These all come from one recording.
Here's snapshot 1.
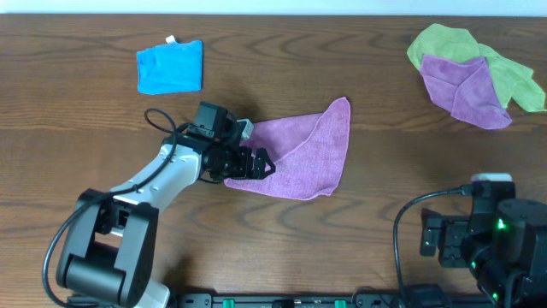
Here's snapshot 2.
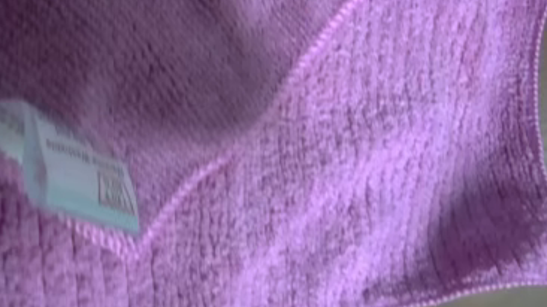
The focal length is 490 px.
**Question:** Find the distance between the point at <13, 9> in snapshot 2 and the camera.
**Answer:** 9.6 cm

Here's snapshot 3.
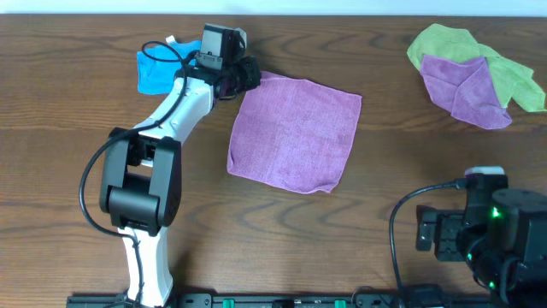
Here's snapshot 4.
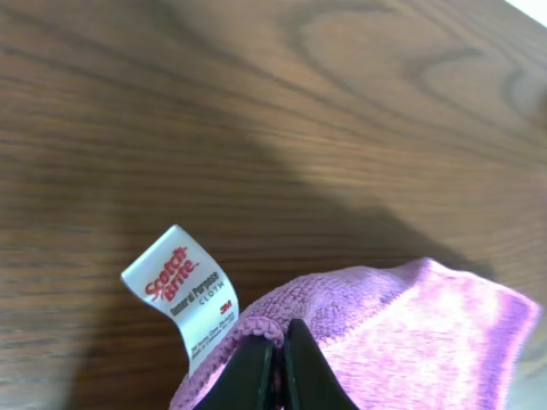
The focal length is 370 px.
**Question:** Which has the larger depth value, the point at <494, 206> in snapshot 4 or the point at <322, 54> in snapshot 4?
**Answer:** the point at <494, 206> in snapshot 4

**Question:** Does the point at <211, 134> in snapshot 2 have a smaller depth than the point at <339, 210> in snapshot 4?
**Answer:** yes

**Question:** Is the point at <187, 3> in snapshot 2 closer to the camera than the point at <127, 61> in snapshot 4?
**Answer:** yes

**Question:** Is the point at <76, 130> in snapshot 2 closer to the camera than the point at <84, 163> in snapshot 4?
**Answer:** yes

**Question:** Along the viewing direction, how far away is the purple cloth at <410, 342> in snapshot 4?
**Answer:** 23.9 cm

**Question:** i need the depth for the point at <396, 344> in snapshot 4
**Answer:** 23.2 cm

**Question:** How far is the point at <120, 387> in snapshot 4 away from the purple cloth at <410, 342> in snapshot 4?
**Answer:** 17.7 cm

